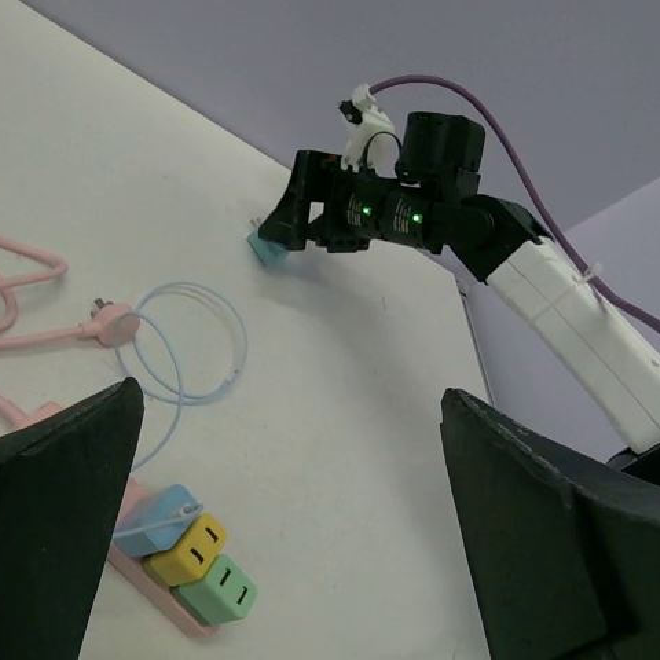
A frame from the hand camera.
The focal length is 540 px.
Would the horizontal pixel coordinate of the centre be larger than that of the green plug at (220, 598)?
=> yes
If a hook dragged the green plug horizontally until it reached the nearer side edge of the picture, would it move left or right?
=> left
